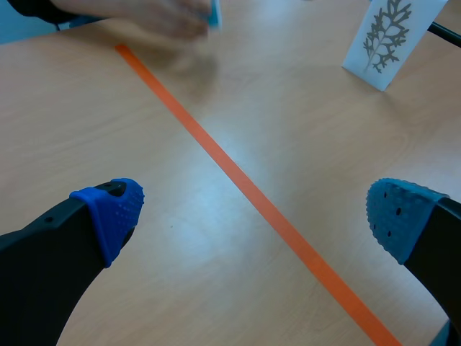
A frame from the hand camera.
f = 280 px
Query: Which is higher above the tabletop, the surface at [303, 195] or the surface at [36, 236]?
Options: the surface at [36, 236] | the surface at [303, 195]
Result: the surface at [36, 236]
